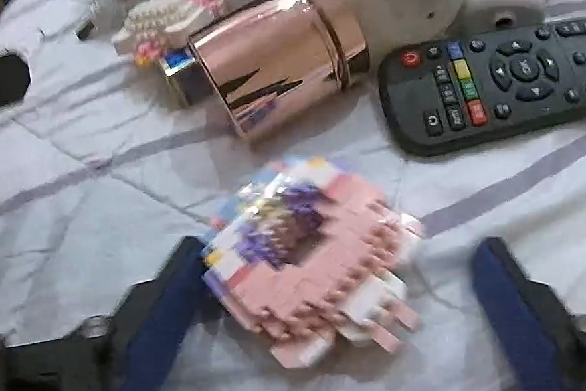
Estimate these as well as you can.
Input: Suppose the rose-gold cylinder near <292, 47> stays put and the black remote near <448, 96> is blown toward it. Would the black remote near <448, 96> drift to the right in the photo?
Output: No
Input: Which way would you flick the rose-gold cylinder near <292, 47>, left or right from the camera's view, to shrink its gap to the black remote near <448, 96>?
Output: Right
